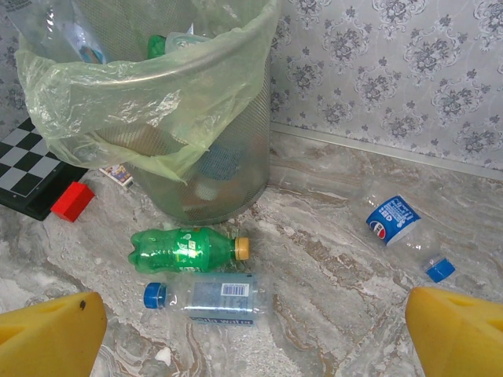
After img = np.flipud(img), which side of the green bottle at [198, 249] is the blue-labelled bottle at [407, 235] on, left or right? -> right
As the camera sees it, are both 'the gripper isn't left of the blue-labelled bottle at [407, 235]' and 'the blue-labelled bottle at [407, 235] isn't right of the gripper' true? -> no
